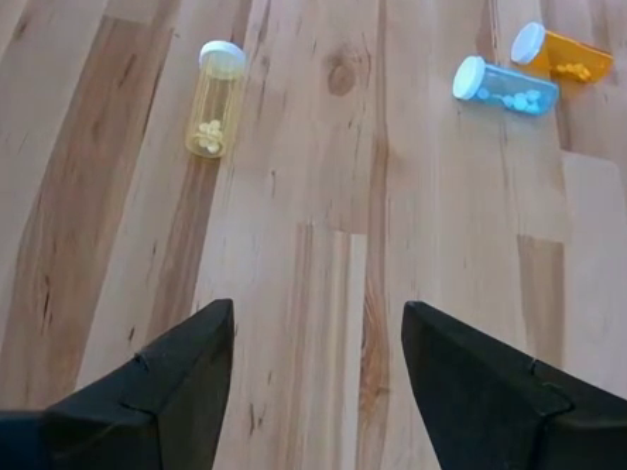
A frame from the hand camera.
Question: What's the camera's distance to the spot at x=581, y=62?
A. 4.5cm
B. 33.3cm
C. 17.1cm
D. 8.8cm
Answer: B.

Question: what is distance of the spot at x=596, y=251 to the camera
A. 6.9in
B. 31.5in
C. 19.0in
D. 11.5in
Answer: D.

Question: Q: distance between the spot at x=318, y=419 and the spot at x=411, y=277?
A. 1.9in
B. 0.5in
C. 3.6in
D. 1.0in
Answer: C.

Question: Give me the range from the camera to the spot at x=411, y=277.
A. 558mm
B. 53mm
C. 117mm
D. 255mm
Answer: D.

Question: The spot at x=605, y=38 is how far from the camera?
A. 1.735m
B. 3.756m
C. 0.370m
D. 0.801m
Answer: C.

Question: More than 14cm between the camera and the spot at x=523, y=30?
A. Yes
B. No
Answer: A.

